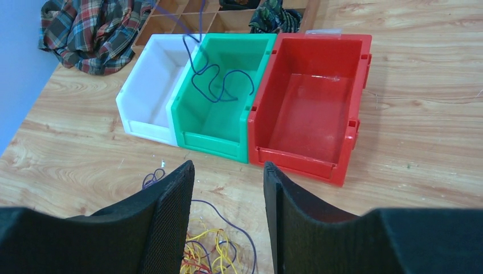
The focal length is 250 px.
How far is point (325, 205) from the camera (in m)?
0.083
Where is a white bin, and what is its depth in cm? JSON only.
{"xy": [150, 89], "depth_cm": 45.4}
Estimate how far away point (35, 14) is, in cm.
66.3
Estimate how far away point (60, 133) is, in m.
0.550
